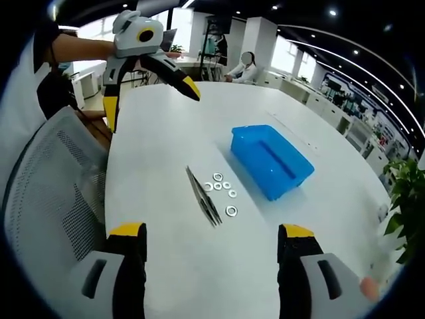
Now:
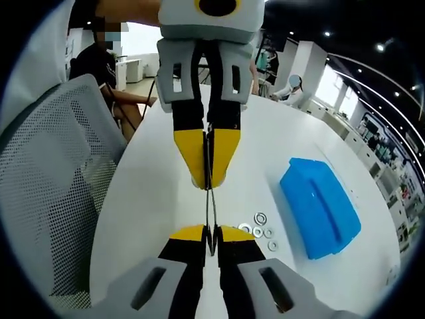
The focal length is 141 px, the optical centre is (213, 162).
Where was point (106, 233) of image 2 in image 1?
[113, 218]
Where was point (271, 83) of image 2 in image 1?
[224, 64]
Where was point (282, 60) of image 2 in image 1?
[230, 41]
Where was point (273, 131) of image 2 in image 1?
[222, 111]
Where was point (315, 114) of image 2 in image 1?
[272, 84]
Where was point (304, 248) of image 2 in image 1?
[262, 193]
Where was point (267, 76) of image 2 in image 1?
[217, 58]
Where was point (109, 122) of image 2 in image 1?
[90, 139]
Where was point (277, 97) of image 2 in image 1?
[231, 76]
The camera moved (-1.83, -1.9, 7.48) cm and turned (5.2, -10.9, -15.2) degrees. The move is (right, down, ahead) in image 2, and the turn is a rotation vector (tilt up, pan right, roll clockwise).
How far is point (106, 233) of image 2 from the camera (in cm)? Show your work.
In image 1: (113, 218)
Lens distortion: too large to triangulate
Depth by eye: about 11.1 cm
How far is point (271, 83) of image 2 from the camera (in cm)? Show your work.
In image 1: (224, 64)
Lens distortion: too large to triangulate
Depth by eye: about 216.4 cm
